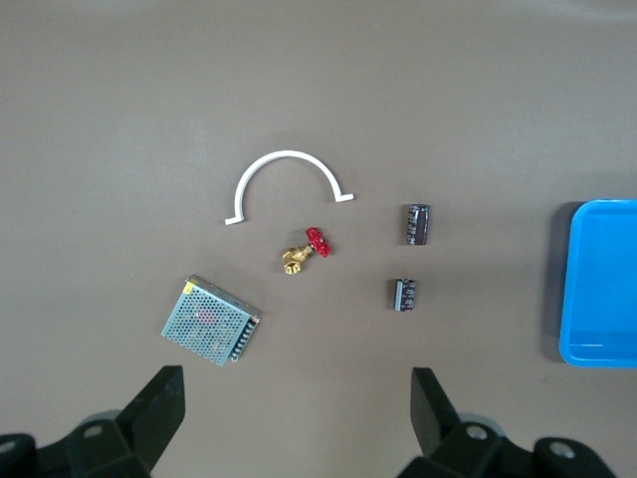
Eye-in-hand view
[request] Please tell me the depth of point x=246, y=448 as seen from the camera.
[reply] 66.5 centimeters.
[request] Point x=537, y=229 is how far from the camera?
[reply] 60.6 centimeters.
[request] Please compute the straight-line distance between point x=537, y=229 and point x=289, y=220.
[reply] 39.3 centimeters.
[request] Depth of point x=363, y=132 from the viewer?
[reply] 59.0 centimeters.
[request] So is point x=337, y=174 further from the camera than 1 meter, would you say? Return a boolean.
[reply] False
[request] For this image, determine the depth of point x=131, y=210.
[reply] 61.1 centimeters.
